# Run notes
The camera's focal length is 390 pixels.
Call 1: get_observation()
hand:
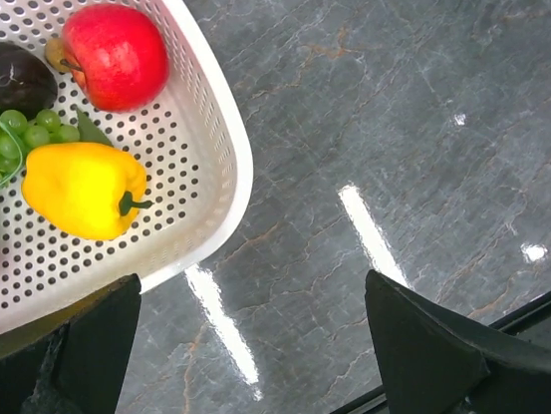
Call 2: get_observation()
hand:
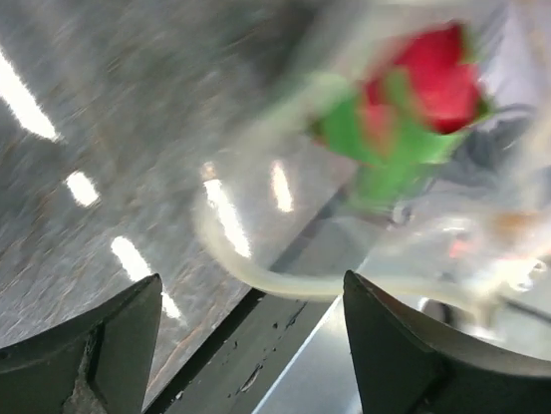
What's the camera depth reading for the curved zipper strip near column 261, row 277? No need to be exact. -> 29 centimetres
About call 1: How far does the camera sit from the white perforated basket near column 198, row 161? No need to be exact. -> 35 centimetres
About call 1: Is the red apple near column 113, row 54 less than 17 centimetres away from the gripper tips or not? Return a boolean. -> false
